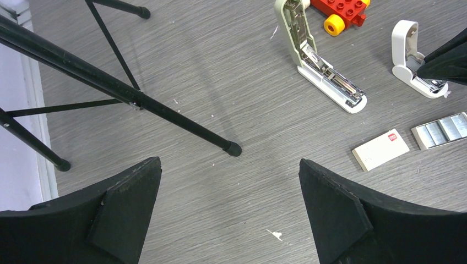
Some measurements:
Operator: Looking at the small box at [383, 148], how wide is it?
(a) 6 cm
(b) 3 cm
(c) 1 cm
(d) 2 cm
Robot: (b) 3 cm
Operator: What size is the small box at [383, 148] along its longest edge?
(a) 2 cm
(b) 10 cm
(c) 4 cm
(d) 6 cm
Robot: (d) 6 cm
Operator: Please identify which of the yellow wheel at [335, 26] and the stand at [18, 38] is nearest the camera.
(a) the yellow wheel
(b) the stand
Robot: (b) the stand
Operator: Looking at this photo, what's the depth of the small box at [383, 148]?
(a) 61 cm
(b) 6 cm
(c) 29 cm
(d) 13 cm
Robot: (c) 29 cm
